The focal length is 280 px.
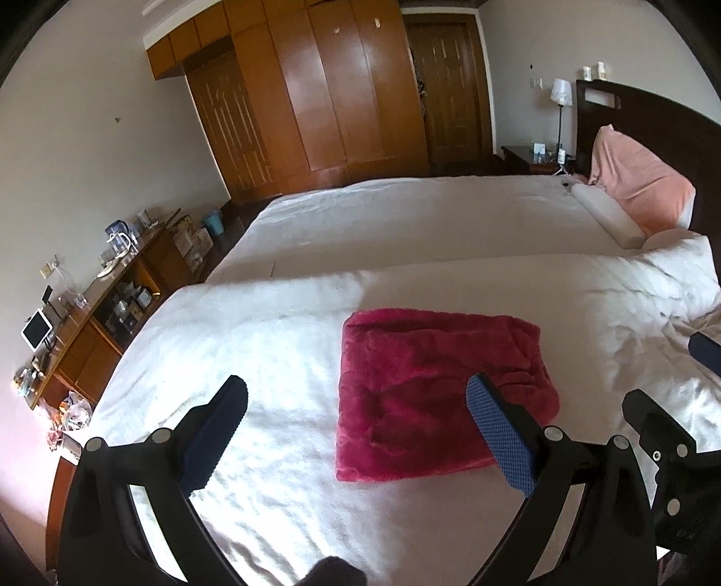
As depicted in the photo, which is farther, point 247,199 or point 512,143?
point 247,199

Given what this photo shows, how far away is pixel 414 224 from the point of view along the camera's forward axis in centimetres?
110.5

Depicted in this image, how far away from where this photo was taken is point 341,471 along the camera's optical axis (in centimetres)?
32.2

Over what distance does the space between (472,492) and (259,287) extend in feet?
2.17

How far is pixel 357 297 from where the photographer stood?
2.016 feet

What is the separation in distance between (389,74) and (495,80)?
118.5cm

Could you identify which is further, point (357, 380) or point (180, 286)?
point (180, 286)

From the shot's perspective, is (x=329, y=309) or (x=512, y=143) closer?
(x=329, y=309)

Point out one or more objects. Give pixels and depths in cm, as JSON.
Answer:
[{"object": "bed", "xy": [280, 361], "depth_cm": 54.5}]

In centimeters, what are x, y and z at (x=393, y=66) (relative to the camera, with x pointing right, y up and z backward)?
(38.4, 258.3, -225.7)

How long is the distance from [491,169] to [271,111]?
108.92 inches

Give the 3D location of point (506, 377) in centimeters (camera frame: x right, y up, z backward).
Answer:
(21.2, -11.1, -34.8)

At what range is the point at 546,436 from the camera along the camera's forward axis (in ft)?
0.24

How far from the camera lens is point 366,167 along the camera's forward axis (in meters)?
3.17

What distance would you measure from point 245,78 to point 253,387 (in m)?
3.68

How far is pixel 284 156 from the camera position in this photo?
3.16m

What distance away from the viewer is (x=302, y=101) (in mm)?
2646

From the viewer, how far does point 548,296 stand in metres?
0.50
